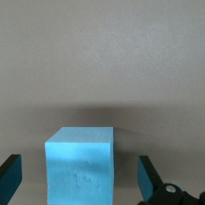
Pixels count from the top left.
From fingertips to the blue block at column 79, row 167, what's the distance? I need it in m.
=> about 0.006 meters
